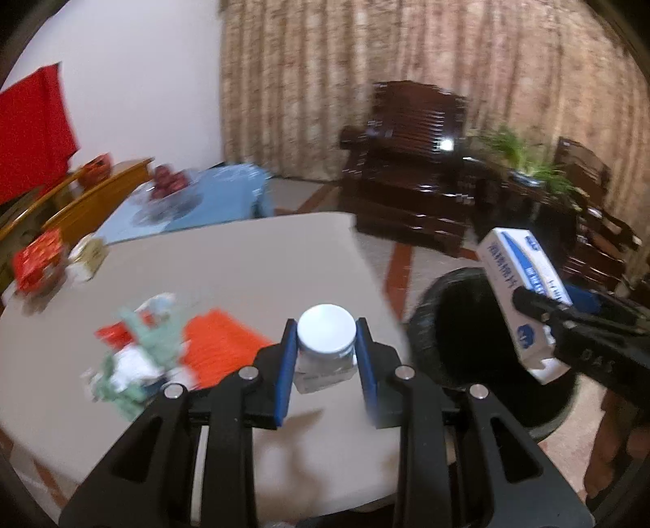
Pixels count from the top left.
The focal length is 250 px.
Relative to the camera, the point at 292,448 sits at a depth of 22.2 cm.
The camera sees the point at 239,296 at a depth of 40.4 cm.
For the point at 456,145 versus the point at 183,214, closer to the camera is the point at 183,214.
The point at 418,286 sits 116.4 cm from the camera.
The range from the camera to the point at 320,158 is 216.9 cm.
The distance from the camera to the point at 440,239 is 134.2 cm.
